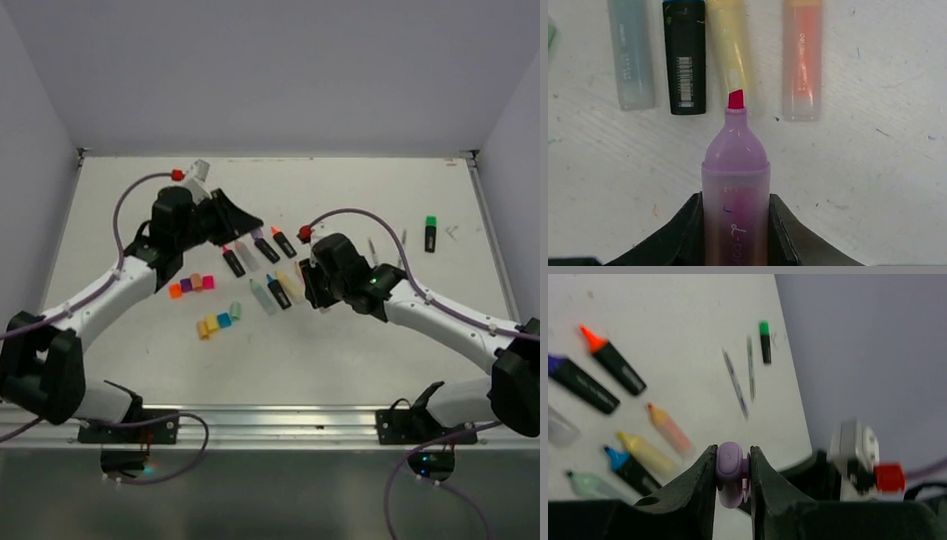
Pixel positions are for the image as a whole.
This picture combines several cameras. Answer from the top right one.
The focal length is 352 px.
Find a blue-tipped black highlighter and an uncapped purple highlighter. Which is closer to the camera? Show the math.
Blue-tipped black highlighter: pixel (683, 48), depth ≈ 22.4 cm
Uncapped purple highlighter: pixel (734, 156), depth ≈ 11.3 cm
Depths: 11.3 < 22.4
Closer: uncapped purple highlighter
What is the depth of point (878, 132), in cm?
23.6
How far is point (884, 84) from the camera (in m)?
0.232
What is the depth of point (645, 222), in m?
0.256
